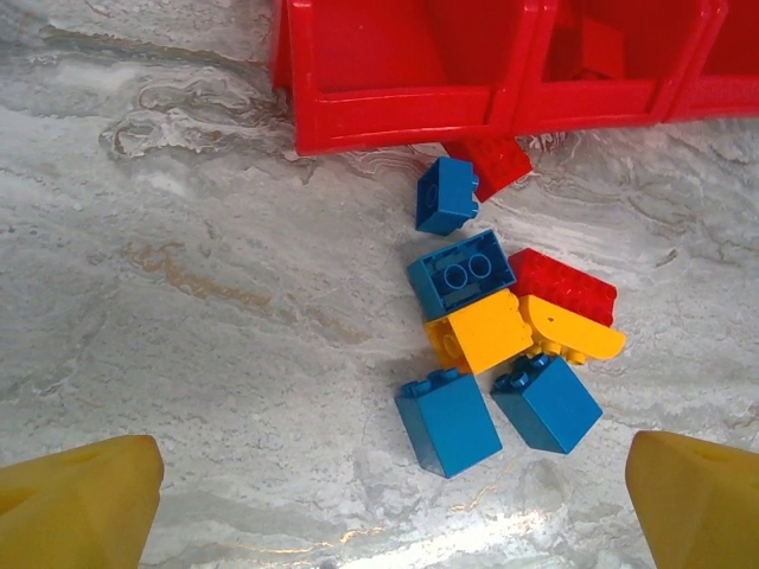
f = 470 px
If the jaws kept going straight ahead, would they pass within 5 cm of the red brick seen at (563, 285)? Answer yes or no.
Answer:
No
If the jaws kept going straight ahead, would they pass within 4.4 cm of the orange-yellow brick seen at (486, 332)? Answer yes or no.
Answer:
No
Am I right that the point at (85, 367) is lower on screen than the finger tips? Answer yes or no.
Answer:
No
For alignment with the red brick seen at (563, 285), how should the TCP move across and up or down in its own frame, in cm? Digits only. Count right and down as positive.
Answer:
9.7, 4.1
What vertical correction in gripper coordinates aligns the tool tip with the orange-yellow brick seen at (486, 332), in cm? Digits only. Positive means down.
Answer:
4.8
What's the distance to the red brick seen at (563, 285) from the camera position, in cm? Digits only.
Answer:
26.2
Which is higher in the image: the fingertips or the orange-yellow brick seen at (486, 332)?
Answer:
The orange-yellow brick seen at (486, 332)
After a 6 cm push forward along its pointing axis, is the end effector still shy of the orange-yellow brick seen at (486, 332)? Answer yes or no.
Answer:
Yes
